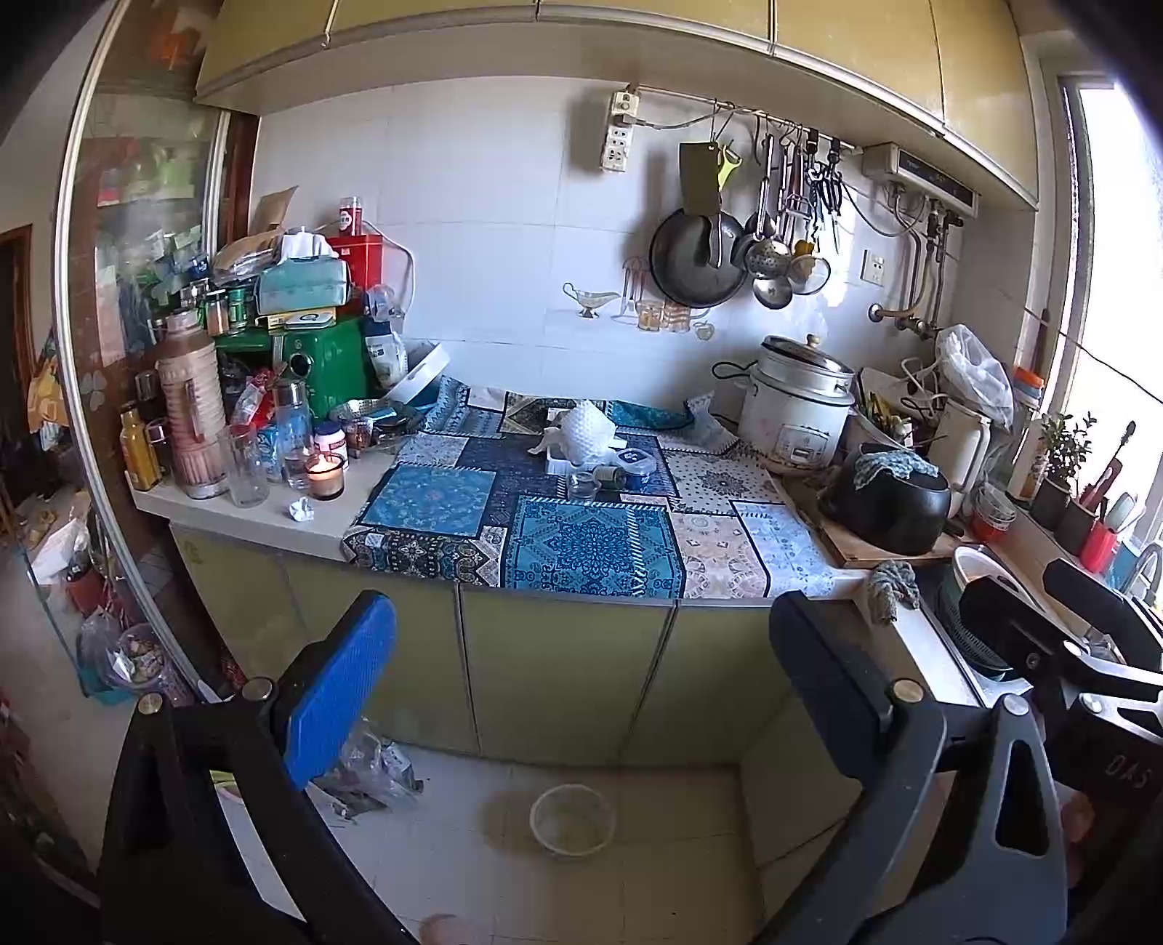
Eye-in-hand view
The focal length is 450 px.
Give an estimate of the overall length of the blue patchwork cloth located at column 581, row 546.
=> 0.246m
How far off is the rice cooker located at column 796, row 414 from the small crumpled white paper ball located at column 299, row 510?
=> 0.880m
As seen in the photo, which lies farther from the camera: the lit candle located at column 326, row 473 or the pale bowl located at column 573, row 820?
=> The pale bowl
How far away from the viewer does the blue patchwork cloth located at column 581, row 546 sit?
=> 0.621m
Which has more distance from the camera: the rice cooker located at column 796, row 414 or the black pot located at column 886, row 501?
=> The rice cooker
